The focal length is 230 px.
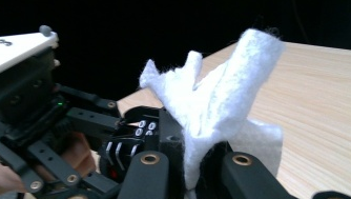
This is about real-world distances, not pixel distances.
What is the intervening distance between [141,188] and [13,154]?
0.436 feet

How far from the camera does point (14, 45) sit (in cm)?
13.3

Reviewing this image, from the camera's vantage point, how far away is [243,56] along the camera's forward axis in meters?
0.08

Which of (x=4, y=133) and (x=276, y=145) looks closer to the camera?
(x=276, y=145)

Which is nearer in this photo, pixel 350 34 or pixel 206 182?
pixel 206 182

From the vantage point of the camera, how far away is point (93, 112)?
0.18 m

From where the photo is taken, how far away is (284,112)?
1.109ft

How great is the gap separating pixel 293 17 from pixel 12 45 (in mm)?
1389

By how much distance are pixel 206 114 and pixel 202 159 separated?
16mm

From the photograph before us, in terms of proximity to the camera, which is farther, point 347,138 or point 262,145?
point 347,138

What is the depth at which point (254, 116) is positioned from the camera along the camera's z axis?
13.58 inches

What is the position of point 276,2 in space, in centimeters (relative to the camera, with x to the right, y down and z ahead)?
(48.6, -46.5, 114.3)

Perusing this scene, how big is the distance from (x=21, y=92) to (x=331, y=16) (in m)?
1.41

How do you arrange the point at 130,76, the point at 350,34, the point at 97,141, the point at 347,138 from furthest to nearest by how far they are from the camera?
the point at 350,34
the point at 130,76
the point at 347,138
the point at 97,141

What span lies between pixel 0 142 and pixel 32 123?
0.075 feet

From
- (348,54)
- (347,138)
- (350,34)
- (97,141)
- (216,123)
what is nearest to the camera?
(216,123)

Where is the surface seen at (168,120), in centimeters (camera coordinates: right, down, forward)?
(-0.3, 0.8, 9.1)

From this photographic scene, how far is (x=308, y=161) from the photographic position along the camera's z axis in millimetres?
258

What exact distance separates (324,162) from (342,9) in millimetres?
1193

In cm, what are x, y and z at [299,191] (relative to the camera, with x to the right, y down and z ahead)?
(12.1, 9.1, 23.0)

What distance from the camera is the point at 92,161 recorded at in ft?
0.71

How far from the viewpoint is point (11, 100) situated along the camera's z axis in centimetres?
13.5

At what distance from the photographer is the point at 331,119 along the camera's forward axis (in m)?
0.30
